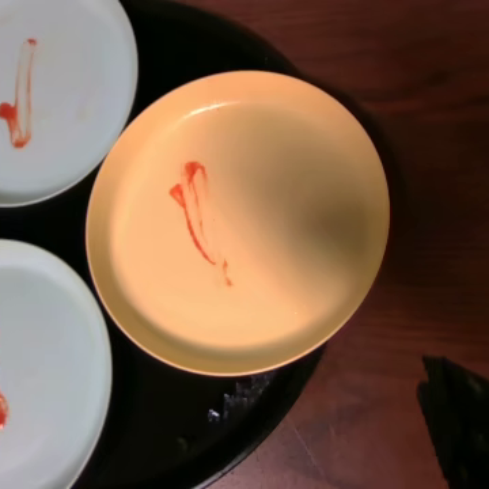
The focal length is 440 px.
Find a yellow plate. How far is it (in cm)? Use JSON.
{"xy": [238, 224], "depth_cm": 27.6}
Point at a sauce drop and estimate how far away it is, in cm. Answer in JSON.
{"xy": [14, 113], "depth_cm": 32.5}
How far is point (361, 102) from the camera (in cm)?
29.2
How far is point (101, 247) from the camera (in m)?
0.287
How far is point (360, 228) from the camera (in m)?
0.243
